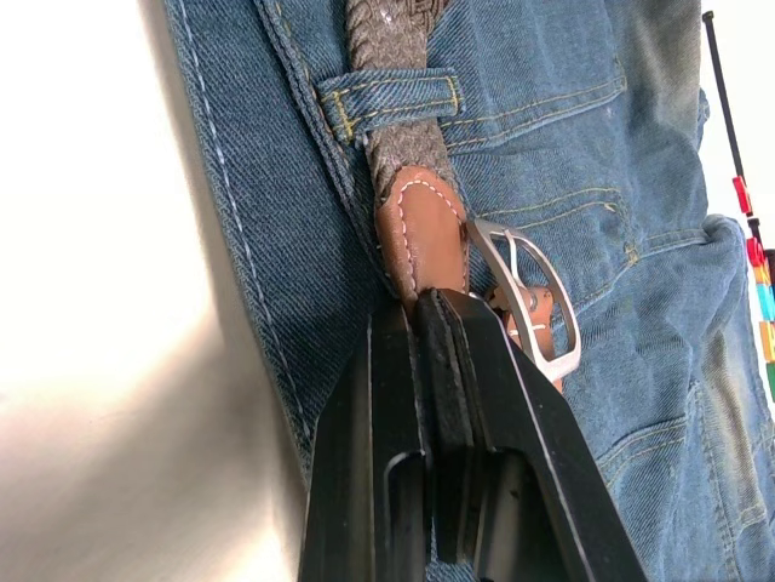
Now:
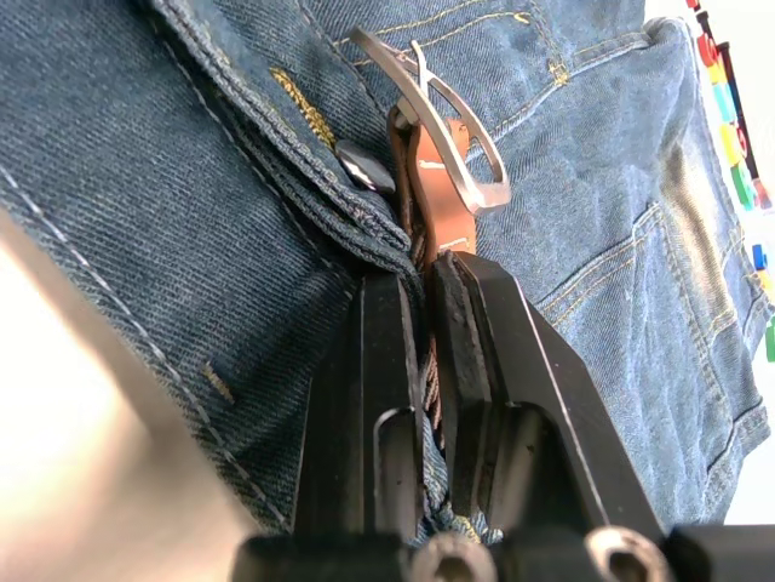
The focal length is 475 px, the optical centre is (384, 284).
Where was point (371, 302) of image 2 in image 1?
on the gripper
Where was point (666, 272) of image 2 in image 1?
[699, 451]
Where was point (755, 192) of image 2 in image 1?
out of view
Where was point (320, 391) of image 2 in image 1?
on the gripper
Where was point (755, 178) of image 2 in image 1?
out of view
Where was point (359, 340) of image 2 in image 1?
on the gripper
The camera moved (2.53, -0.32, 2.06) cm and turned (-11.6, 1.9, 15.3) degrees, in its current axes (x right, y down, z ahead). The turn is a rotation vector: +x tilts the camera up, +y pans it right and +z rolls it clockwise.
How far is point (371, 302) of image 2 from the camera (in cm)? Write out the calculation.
Match in image 1: it moves with the camera, so can't triangulate
Depth: about 8.2 cm
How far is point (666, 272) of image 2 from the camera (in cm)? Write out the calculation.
Match in image 1: (699, 451)
Lens distortion: too large to triangulate
Depth: about 24.8 cm
